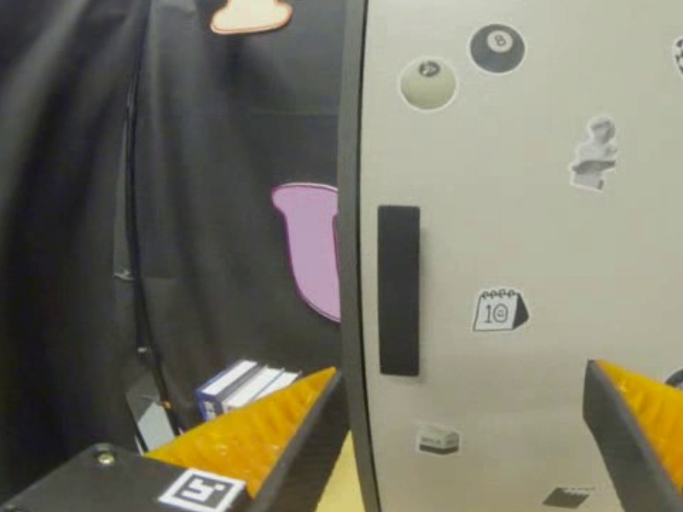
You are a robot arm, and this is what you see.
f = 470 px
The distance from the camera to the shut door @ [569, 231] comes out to 0.302 metres.
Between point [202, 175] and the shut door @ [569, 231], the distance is 0.780 metres.
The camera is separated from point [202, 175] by 0.918 metres.
